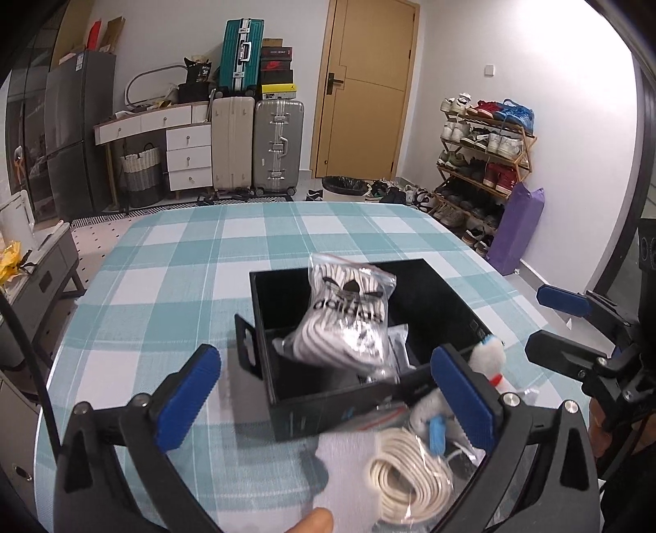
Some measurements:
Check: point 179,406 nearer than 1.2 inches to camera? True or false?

false

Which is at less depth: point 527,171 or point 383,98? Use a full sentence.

Comparing how far point 527,171 and point 383,98 are from the camera, the nearer is point 527,171.

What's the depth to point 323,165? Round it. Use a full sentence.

In this image, the depth of point 323,165 is roughly 90 inches.

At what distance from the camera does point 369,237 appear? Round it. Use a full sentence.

From the lens, point 369,237 is about 18 inches away.

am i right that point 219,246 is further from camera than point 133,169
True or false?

false

